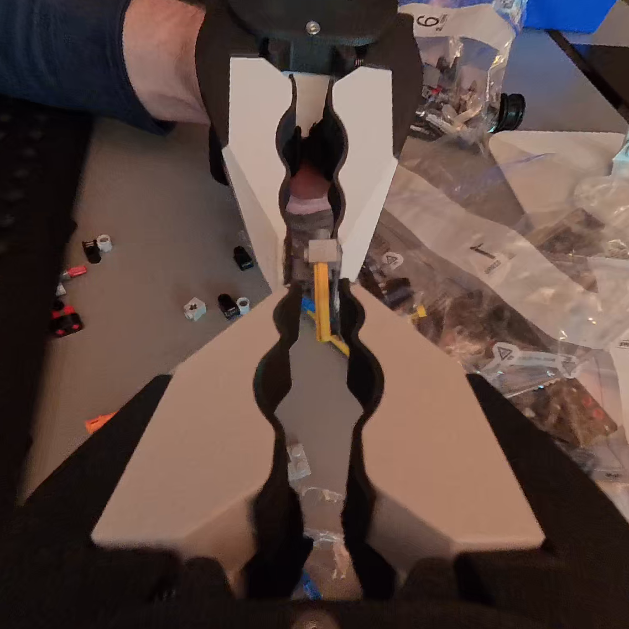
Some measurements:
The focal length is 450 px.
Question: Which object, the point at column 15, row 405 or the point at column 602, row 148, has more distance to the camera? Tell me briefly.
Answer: My answer is the point at column 602, row 148.

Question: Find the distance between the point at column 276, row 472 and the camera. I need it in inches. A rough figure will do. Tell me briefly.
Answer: About 3 inches from the camera.

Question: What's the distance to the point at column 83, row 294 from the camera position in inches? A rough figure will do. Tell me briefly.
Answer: Approximately 11 inches.

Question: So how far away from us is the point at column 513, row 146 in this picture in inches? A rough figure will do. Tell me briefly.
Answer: That's 16 inches.

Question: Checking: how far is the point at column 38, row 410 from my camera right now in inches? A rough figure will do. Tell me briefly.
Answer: Maybe 9 inches.

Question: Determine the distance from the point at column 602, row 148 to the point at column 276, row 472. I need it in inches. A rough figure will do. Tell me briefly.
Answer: approx 19 inches

